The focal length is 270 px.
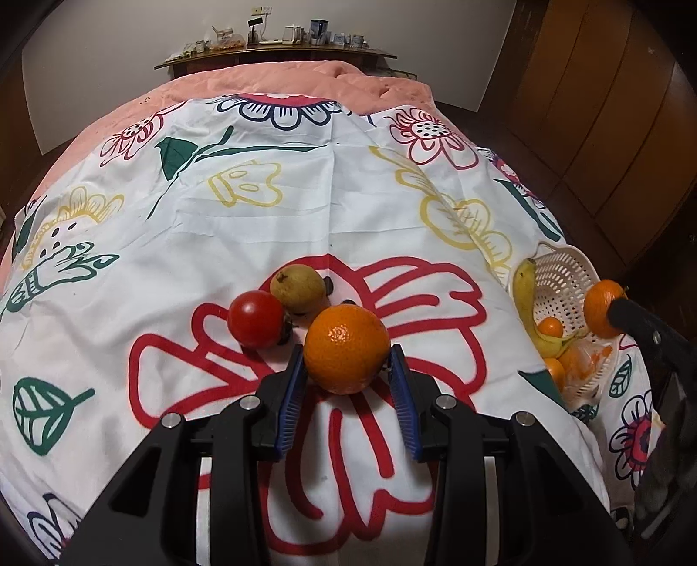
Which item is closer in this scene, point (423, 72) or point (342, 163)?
point (342, 163)

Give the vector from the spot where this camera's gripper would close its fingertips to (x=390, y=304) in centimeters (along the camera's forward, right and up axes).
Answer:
(2.1, 2.5, 2.4)

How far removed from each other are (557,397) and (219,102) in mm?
510

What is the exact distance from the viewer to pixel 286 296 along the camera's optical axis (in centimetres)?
13.5

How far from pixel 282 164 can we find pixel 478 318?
0.186 meters

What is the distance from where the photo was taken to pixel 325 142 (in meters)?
0.325

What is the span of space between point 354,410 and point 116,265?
177 mm

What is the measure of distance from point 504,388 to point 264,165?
0.232 metres

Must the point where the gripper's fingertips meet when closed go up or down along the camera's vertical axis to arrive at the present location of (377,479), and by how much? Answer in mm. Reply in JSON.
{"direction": "down", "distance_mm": 54}

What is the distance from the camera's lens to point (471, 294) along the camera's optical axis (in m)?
0.154

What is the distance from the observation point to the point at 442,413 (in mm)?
72

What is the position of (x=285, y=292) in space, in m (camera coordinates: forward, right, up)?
(0.135, -0.031, -0.003)

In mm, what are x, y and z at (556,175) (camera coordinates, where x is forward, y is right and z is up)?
(1334, 1473, 775)

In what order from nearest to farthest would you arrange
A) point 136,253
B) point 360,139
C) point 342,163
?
point 136,253
point 342,163
point 360,139

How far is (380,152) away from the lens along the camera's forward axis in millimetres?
247

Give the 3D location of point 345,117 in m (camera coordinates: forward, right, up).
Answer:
(0.348, -0.001, 0.255)

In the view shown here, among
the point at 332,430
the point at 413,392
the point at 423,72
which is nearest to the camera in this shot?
the point at 413,392

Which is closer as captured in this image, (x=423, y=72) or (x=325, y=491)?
(x=325, y=491)

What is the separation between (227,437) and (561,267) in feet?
1.198

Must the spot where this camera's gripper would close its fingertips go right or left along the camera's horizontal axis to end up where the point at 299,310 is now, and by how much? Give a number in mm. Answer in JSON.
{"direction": "left", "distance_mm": 24}

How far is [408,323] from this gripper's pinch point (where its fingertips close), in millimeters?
39

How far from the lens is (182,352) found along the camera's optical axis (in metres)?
0.113

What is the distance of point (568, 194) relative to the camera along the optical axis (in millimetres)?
1271

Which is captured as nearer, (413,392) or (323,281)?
(413,392)

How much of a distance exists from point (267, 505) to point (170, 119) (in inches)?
19.59

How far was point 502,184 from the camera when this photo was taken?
37.7cm

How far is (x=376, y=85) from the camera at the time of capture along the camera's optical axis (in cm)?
73.0
